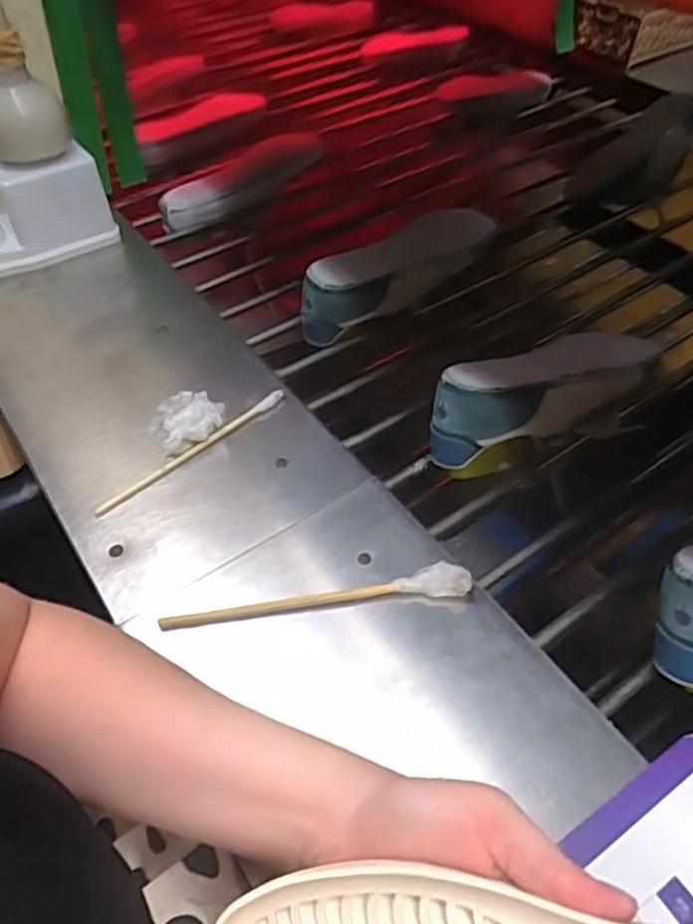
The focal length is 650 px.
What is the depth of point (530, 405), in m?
0.577
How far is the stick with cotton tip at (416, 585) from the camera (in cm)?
47.3
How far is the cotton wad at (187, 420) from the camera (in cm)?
58.1
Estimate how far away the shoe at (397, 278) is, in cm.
76.5
